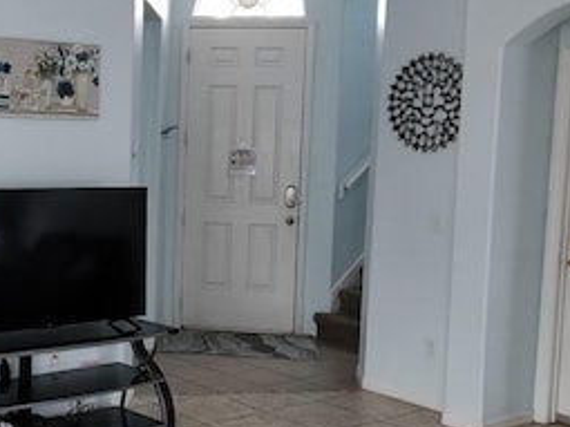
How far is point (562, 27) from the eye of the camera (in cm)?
515

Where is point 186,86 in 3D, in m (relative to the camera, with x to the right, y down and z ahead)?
(-0.74, -0.96, 7.01)

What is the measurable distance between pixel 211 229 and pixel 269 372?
4.90ft

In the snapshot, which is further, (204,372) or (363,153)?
(363,153)

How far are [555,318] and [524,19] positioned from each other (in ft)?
5.30

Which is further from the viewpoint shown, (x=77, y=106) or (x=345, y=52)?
(x=345, y=52)

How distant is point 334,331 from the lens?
696 cm

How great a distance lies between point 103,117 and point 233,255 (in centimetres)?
267

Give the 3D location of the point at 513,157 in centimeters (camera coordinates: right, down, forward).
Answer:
(114, -28, 504)

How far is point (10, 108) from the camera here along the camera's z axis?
169 inches

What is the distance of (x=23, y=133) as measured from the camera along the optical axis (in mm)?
4386

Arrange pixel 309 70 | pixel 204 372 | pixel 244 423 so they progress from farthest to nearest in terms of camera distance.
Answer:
1. pixel 309 70
2. pixel 204 372
3. pixel 244 423

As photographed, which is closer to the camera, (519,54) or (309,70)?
(519,54)

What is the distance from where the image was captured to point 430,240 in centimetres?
539

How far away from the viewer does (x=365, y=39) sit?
7129mm

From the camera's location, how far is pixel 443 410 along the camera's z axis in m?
5.26

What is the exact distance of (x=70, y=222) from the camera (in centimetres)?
422

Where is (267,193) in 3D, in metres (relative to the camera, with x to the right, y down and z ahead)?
(-0.14, -0.15, 7.12)

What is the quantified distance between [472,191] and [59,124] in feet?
7.06

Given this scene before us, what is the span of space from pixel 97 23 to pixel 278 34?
2.56m

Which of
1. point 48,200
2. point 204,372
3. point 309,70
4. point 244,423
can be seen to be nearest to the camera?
point 48,200

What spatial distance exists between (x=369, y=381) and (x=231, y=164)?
2122 millimetres

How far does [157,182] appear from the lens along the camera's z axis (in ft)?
23.1
